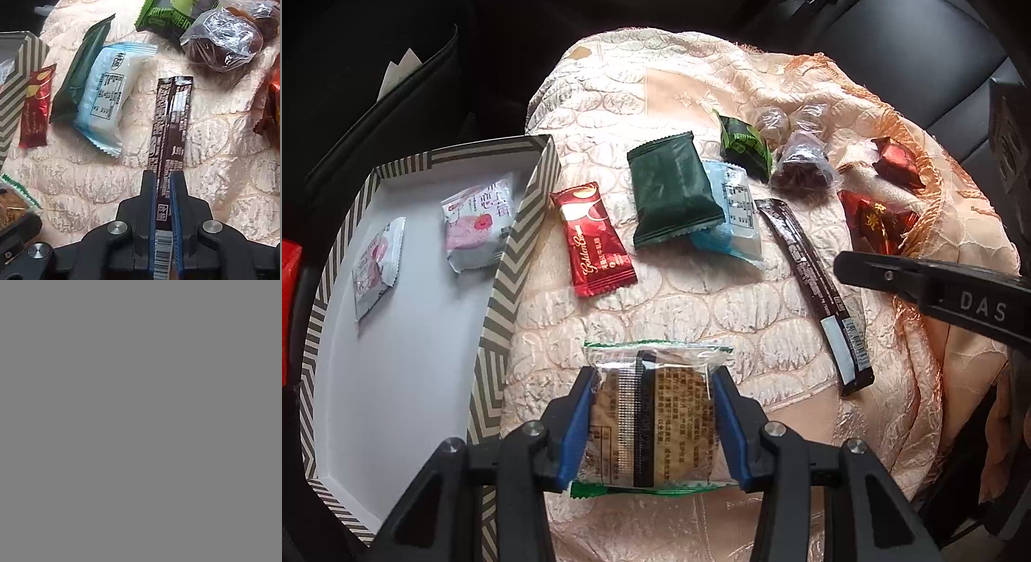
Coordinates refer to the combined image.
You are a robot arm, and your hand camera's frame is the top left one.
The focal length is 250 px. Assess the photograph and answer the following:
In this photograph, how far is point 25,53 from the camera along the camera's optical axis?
0.772 feet

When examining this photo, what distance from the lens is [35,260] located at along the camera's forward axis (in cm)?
6.7

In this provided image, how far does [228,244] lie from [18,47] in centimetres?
31.2

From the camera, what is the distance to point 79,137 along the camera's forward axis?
198 mm

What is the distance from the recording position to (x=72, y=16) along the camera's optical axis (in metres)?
0.26

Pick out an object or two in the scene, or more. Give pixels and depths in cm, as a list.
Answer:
- long dark brown stick sachet (169, 120): 16.0 cm

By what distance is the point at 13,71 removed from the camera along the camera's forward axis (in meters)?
0.23

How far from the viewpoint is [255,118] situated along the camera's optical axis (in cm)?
13.7

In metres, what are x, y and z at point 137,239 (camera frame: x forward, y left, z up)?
(0.082, 0.001, -0.034)

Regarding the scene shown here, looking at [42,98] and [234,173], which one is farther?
[42,98]

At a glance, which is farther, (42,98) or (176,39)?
(42,98)

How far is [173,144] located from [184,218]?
6.9 cm

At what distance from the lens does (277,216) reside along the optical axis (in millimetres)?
130

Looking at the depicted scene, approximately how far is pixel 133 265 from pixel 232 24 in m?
0.14

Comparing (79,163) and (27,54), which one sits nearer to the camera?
(79,163)

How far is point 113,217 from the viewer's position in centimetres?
16.6

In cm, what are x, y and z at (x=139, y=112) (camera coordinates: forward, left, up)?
(18.2, 0.0, 2.0)

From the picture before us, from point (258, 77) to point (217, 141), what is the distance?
4.7cm
